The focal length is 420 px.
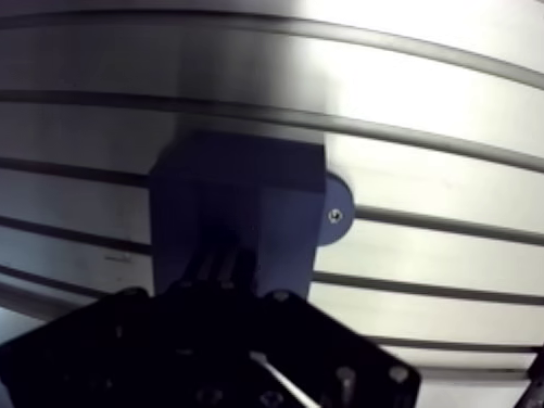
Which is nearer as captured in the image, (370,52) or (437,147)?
(370,52)

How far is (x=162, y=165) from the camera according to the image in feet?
0.578

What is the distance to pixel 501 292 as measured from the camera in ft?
0.852

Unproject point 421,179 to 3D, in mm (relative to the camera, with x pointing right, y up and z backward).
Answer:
(86, 14, -228)

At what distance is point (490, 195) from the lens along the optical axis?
226 millimetres

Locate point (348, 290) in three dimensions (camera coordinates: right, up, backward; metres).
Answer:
(0.050, -0.057, -0.266)

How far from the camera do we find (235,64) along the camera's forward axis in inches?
8.39

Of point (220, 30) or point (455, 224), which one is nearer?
point (220, 30)

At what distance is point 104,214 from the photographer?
10.36 inches

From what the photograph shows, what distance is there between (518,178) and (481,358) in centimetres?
15.4

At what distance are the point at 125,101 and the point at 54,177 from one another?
0.077m

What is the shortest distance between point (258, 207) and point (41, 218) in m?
0.194

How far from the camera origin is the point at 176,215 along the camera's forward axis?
0.175 meters

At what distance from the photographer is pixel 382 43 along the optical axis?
0.206m

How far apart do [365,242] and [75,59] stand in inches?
8.25

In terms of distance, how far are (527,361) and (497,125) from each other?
0.686 feet

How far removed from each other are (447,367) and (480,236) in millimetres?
120

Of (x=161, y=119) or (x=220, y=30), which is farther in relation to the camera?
(x=161, y=119)

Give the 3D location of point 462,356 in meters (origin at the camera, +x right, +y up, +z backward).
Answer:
(0.146, -0.119, -0.283)

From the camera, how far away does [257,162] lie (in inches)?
7.60

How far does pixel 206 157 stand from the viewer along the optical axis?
192mm
